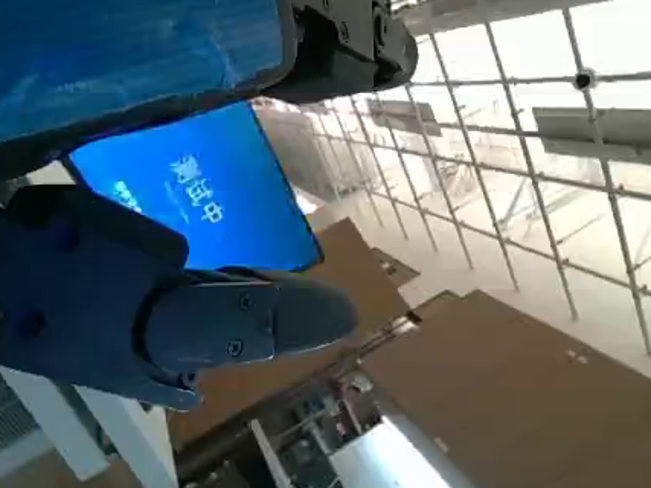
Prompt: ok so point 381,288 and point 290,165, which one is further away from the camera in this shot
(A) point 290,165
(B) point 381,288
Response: (A) point 290,165

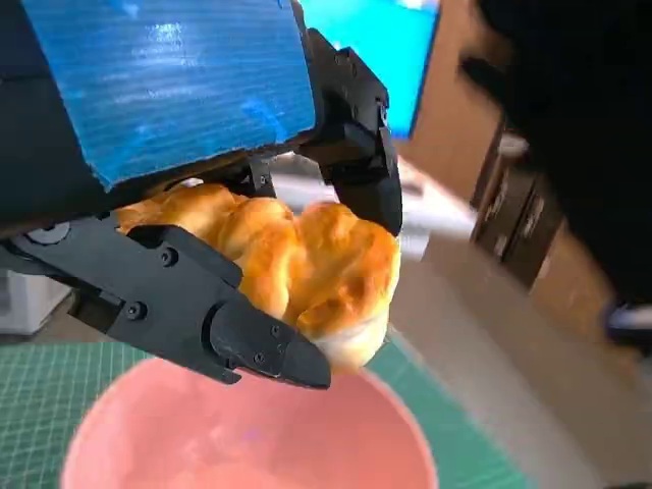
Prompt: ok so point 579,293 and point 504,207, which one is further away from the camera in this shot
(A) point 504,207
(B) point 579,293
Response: (A) point 504,207

